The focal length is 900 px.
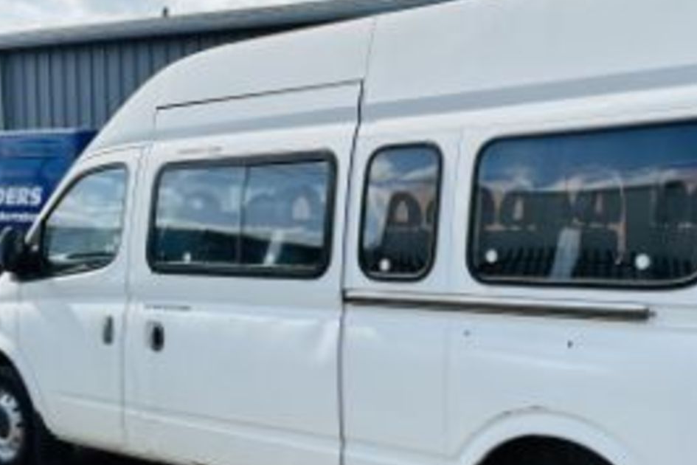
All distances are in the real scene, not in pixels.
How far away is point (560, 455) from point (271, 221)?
1.74 metres

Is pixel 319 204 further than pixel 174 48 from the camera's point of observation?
No

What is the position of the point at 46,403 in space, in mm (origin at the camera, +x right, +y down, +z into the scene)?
(-1777, 1012, 5356)

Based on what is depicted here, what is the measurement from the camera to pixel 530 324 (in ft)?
10.8

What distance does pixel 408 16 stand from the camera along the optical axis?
3903 millimetres

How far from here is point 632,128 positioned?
10.2 feet

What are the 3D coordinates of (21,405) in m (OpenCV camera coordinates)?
(-2.00, 1.07, 5.60)

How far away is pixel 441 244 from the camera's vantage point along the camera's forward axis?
359 centimetres

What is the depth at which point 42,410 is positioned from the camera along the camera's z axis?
5385mm

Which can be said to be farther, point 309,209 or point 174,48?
point 174,48

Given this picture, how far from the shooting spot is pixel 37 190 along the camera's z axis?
12194 millimetres

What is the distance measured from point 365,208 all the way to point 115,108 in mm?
11189

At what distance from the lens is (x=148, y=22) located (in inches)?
542

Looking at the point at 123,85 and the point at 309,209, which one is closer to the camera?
the point at 309,209

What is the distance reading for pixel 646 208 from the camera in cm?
306

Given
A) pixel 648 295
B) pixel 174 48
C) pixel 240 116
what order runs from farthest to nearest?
pixel 174 48, pixel 240 116, pixel 648 295

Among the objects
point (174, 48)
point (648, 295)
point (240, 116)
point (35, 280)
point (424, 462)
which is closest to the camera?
point (648, 295)

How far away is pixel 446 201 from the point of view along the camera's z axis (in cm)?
359

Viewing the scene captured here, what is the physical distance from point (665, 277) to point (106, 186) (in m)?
3.24

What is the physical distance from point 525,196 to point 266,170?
54.7 inches

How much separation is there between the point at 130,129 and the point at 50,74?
11.2 metres

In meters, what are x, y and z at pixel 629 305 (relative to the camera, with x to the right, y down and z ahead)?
(0.97, 0.25, 3.04)

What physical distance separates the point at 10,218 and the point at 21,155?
0.86m
